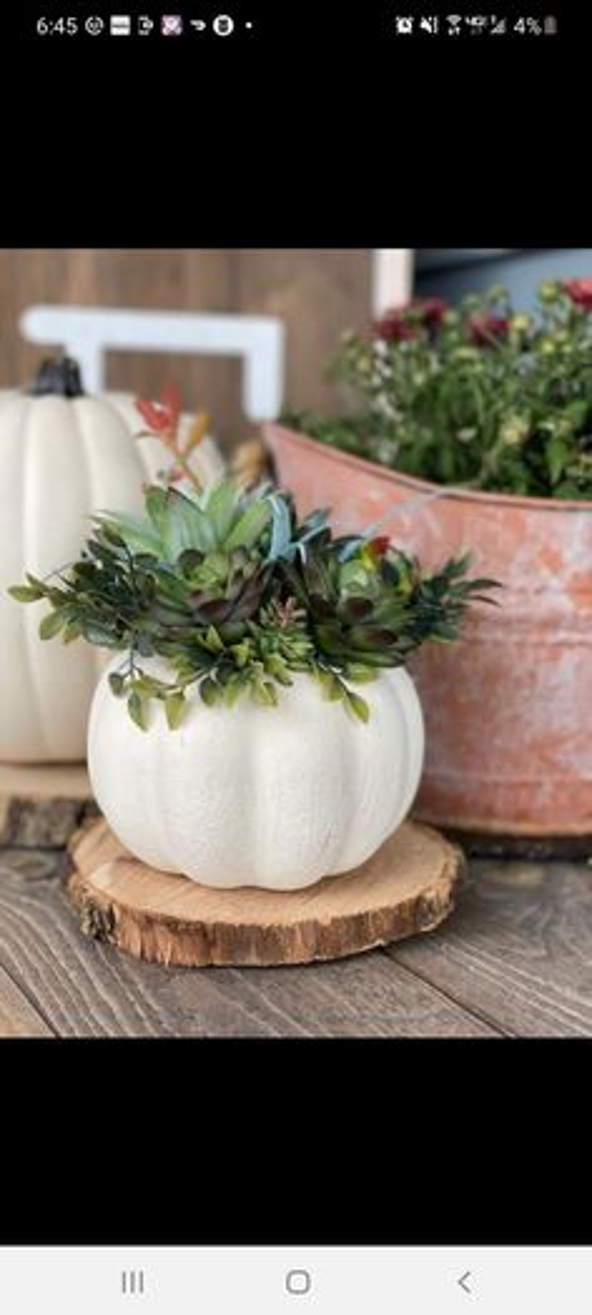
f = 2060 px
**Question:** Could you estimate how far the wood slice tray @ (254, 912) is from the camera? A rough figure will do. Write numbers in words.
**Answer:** ninety-eight centimetres

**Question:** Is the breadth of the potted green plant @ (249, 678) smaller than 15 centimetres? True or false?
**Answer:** false

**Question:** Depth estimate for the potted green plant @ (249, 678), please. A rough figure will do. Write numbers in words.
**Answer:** ninety-six centimetres

